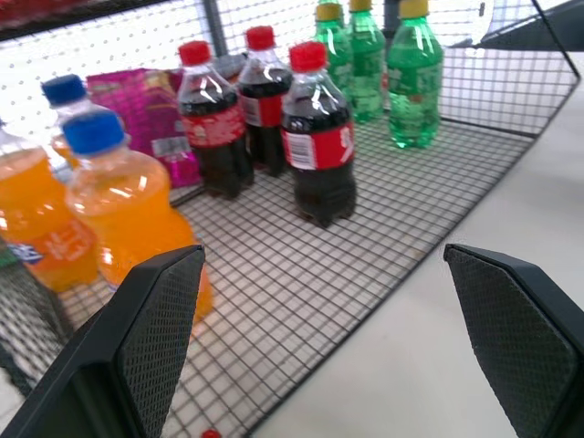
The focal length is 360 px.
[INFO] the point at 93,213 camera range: 19.1 cm.
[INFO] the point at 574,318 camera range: 6.4 cm.
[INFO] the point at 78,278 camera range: 31.3 cm.
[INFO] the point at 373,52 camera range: 44.8 cm.
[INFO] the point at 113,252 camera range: 20.9 cm.
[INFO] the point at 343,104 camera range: 28.4 cm.
